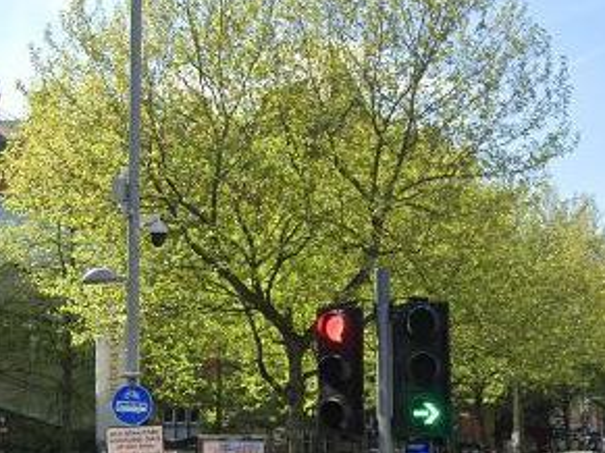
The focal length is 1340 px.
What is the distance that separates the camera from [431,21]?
87.0ft

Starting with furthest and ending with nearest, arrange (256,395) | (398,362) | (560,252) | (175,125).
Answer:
(560,252)
(256,395)
(175,125)
(398,362)

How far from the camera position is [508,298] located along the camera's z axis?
3517 centimetres

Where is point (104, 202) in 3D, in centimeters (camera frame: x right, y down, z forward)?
(-371, -45, 2482)

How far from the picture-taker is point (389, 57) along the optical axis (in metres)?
26.5

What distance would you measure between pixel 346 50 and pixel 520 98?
371 cm

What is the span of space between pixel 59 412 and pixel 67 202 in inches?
730

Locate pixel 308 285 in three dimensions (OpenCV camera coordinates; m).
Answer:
(0.10, 1.20, 27.38)

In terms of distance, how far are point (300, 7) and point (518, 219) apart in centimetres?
1965

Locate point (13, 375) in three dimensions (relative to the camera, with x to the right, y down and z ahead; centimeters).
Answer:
(-912, 469, 4160)

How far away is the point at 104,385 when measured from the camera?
2803 centimetres

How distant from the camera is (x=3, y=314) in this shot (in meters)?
40.1

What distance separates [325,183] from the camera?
1041 inches

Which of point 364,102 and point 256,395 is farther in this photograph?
point 256,395

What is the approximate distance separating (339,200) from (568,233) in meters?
26.8

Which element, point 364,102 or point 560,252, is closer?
point 364,102

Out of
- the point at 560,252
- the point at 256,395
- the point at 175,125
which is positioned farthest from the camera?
the point at 560,252

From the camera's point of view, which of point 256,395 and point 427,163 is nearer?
point 427,163

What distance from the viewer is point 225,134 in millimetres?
25156

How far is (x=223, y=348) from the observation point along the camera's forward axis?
31.8m

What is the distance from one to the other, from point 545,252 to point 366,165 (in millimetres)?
20438

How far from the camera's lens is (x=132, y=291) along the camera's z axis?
63.7 feet

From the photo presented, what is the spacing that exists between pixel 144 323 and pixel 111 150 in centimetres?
401
